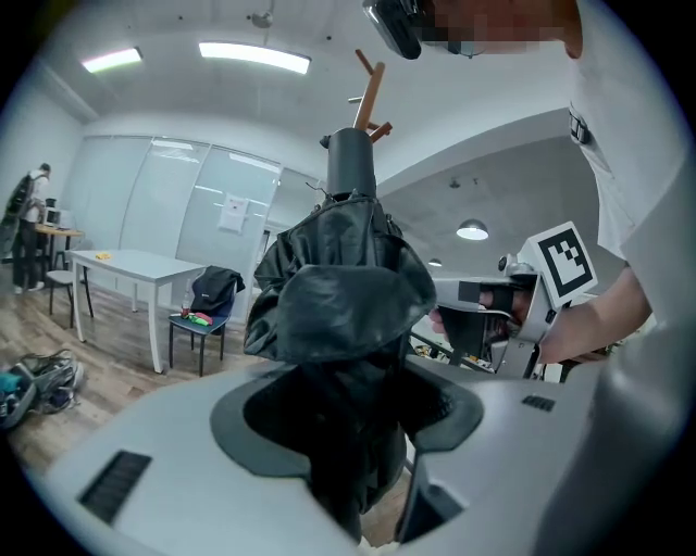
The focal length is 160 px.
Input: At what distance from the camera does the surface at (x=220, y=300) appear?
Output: 48.6in
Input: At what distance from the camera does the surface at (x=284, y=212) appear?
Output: 172.2in
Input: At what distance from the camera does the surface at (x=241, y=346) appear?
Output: 62.8in
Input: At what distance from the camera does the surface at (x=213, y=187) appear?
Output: 67.1in
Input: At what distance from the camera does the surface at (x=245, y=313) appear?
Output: 84.4in
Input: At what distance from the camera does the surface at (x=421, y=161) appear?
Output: 46.3in
